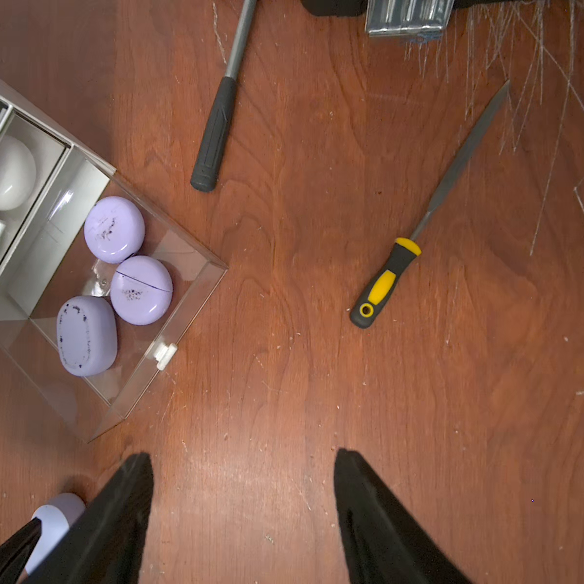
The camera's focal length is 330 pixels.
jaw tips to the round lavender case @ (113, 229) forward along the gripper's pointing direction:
18 centimeters.
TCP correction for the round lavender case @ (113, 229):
Left: 11 centimeters, then up: 1 centimeter.
